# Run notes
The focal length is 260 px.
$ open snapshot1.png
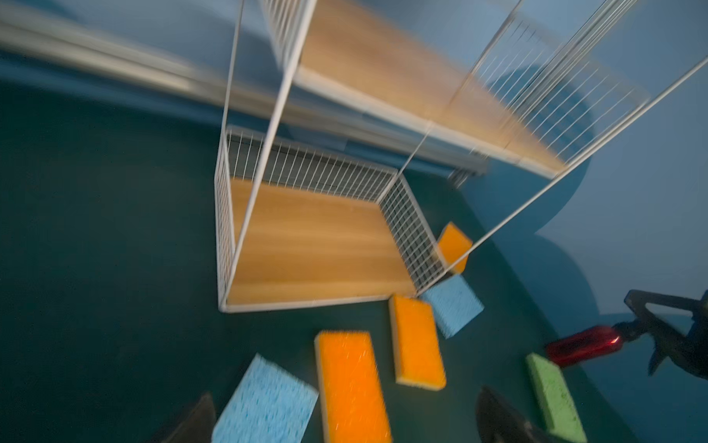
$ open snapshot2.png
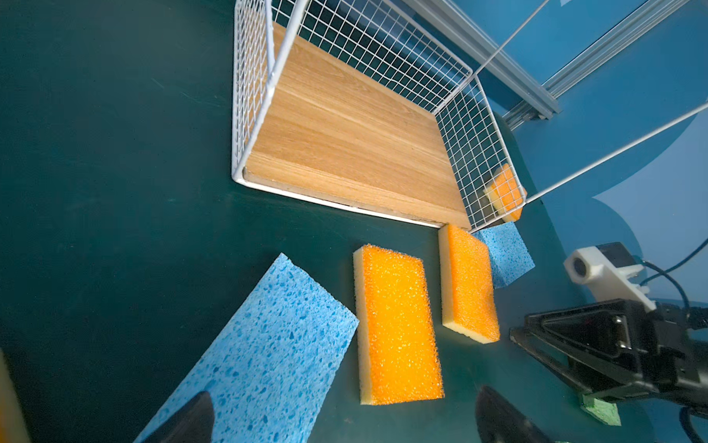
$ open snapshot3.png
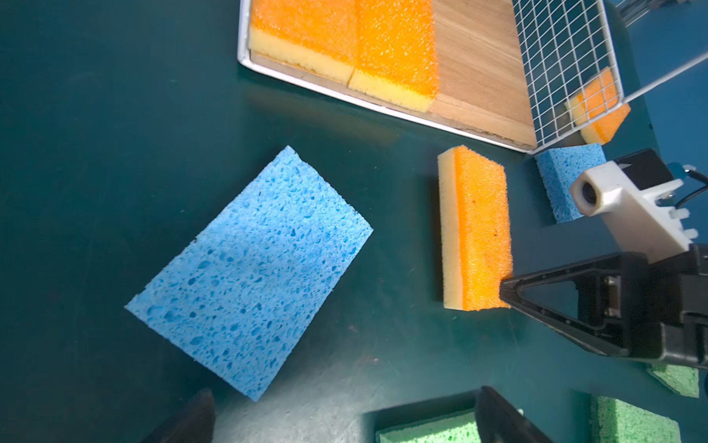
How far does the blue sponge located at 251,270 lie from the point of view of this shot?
14.0 cm.

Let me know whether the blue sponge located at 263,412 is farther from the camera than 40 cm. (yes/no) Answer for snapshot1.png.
No.

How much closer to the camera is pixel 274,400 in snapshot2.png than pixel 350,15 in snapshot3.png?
5.7 cm.

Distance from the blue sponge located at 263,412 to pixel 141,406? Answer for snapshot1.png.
10.1 cm.

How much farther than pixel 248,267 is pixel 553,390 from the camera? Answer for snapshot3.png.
9.4 cm.

